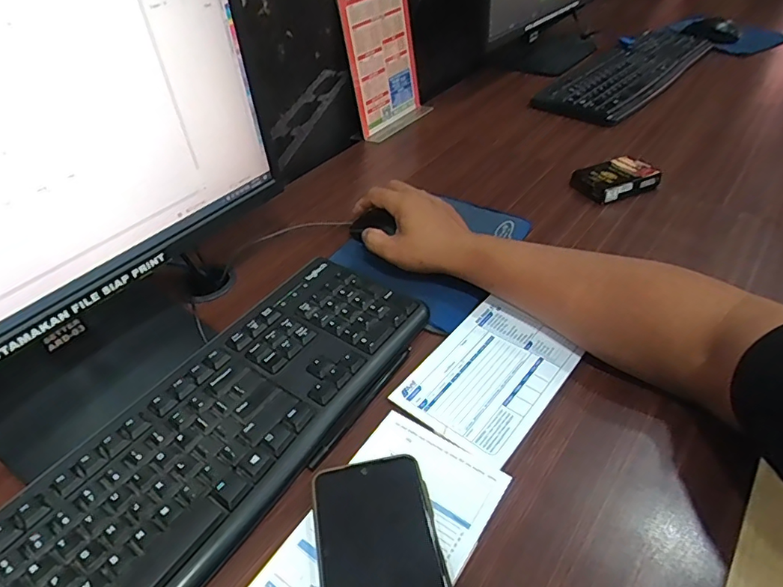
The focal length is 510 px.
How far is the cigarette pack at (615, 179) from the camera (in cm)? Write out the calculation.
Endpoints: (577, 191), (654, 167)
Physical span ≈ 10.3 cm
Span in the image = √((654 − 577)² + (191 − 167)²) = 81 px
Depth = focal length × physical span ÷ span in the image = 510 × 10.3 ÷ 81 = 64.9 cm
